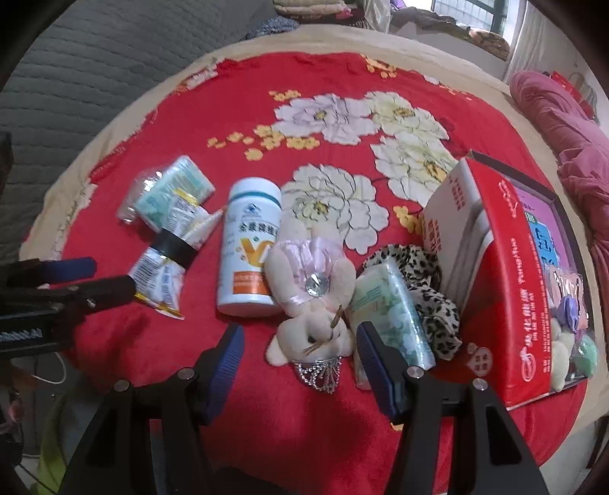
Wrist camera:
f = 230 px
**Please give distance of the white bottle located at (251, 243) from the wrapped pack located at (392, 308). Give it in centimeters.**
10.1

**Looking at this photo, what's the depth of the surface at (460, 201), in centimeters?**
13.6

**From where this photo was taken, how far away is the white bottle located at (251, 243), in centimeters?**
15.8

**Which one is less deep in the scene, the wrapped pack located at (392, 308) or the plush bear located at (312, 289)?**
wrapped pack

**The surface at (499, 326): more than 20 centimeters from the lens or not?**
Nope

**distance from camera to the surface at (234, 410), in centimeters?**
12.9

